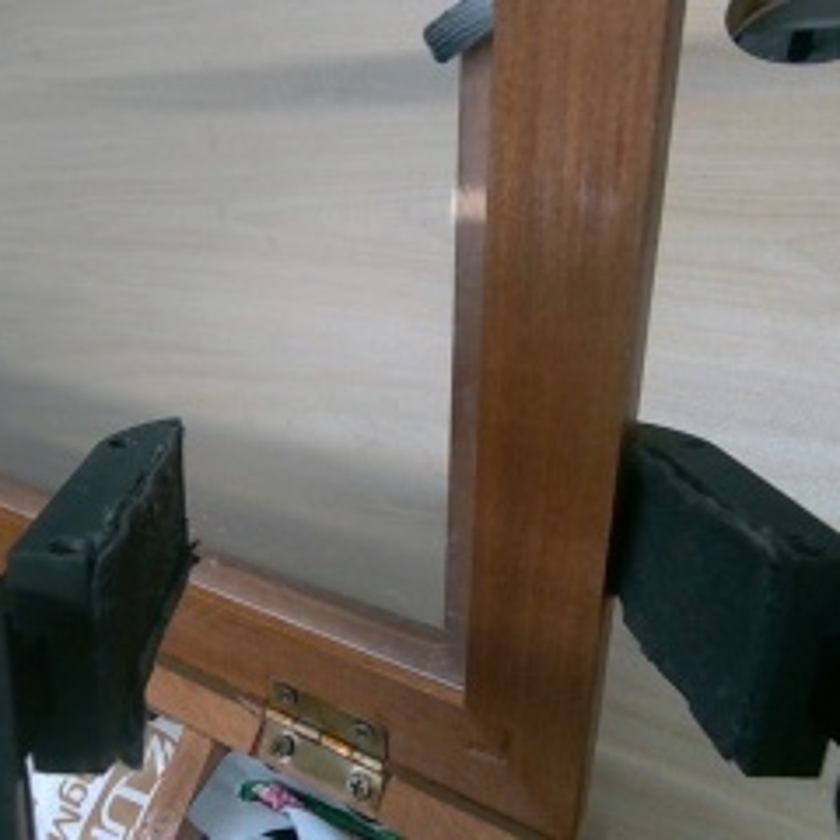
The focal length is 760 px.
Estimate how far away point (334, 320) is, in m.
0.240
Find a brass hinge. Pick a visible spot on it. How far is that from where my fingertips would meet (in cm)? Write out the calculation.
Where the fingertips would meet: at (387, 464), depth ≈ 11.2 cm
Brass hinge: at (320, 743), depth ≈ 13.2 cm
Ahead = object depth − fingertip depth = 13.2 − 11.2 = 2.0 cm
Right of the fingertips ≈ -1.0 cm
Down from the fingertips ≈ 5.0 cm
Straight-line distance = √(ahead² + right² + down²) = √(2.0² + (-1.0)² + 5.0²) = 5.5 cm
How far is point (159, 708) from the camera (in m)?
0.147
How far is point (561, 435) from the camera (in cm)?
8.4
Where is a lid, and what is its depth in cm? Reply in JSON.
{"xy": [85, 218], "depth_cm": 31.9}
